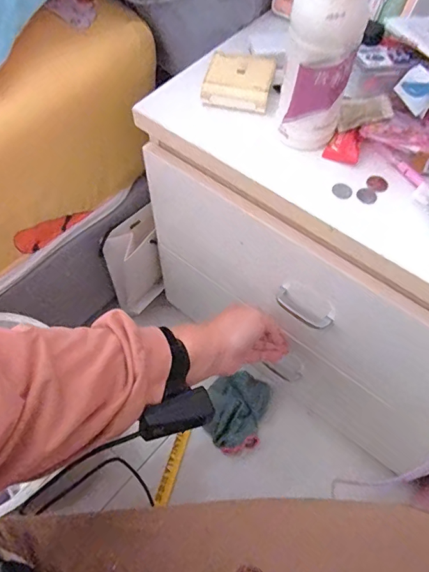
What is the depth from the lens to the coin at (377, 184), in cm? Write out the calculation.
Opposite edges: (366, 184), (388, 184)
Physical size parallel to the image plane ≈ 2.1 cm
Size in the image = 388 - 366 = 22 px
Focal length ≈ 440 px
Depth = focal length × physical size / size in the image = 440 × 2.1 / 22 = 42.0 cm
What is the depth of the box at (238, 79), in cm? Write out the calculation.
Opposite edges: (204, 75), (271, 86)
Physical size parallel to the image plane ≈ 7.2 cm
Size in the image = √((271 - 204)² + (86 - 75)²) = 68 px
Depth = focal length × physical size / size in the image = 440 × 7.2 / 68 = 46.6 cm
